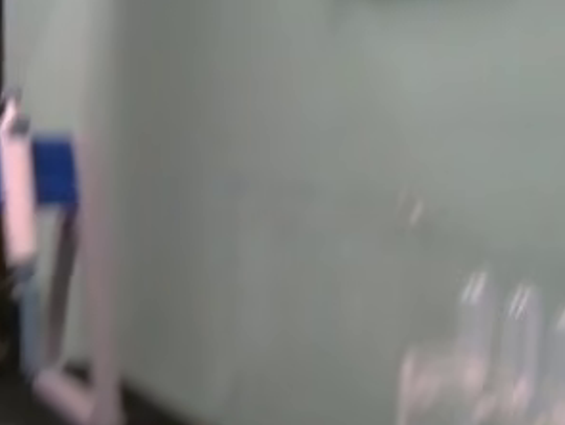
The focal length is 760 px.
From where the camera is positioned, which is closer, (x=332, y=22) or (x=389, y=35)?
(x=389, y=35)

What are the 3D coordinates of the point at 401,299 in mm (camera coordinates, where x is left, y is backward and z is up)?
(-137, -885, -102)

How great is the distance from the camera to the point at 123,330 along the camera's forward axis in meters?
1.450

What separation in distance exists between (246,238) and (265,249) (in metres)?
0.046

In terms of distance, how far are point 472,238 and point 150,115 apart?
27.70 inches

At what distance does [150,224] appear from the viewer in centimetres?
134.5

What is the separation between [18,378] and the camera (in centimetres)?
79.8

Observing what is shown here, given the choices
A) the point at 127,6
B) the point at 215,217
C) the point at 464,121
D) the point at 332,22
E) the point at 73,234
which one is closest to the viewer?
the point at 73,234

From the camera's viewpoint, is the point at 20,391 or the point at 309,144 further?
the point at 309,144

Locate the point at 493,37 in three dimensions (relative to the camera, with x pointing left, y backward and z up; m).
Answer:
(-0.208, -0.777, 0.174)

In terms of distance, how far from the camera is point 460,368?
303 millimetres

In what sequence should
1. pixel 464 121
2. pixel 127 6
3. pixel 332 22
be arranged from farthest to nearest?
1. pixel 127 6
2. pixel 332 22
3. pixel 464 121

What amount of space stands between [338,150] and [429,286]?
21.4cm

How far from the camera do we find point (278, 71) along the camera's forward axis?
104.4cm

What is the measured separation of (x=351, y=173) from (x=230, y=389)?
1.411 feet

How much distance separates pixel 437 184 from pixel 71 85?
0.990m

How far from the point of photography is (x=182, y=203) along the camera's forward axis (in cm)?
125.7

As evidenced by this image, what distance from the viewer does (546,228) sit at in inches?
29.02

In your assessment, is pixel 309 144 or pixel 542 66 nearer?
pixel 542 66

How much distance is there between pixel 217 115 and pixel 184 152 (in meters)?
0.112

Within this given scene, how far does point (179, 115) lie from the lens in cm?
124.9

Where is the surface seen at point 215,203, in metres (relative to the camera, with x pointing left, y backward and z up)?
(0.106, -1.178, 0.013)

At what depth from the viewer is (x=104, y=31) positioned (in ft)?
4.762
